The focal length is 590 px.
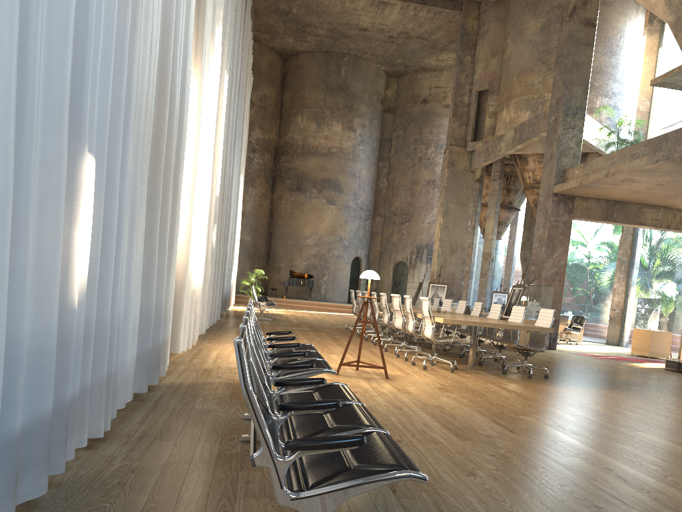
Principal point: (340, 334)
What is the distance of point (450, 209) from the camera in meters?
21.2

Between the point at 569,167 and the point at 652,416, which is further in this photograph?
the point at 569,167

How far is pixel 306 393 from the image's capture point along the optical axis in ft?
11.8

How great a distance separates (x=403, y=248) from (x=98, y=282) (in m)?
25.8

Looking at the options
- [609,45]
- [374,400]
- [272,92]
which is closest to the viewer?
[374,400]

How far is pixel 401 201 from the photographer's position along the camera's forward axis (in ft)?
92.8

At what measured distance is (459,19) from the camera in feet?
72.6

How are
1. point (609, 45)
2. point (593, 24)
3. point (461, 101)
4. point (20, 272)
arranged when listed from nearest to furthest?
point (20, 272), point (593, 24), point (609, 45), point (461, 101)

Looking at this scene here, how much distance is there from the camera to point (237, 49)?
40.0ft

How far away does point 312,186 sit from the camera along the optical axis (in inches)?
1058

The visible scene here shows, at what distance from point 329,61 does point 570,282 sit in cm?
2183

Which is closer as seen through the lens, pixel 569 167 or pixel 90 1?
pixel 90 1

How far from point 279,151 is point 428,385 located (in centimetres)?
2333

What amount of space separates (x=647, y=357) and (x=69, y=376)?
15.7 meters

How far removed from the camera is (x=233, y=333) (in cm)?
1095

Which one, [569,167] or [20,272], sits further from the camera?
[569,167]

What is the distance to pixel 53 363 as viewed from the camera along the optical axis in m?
2.34

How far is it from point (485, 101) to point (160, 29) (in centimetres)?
2030

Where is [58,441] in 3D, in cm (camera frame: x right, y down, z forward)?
(-125, 47, 259)

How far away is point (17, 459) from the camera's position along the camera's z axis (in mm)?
2095

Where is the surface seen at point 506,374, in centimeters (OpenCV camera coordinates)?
(246, 58, 870)

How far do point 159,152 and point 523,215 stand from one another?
5424 cm

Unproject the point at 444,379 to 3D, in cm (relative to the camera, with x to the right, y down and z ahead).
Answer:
(134, 56, 755)
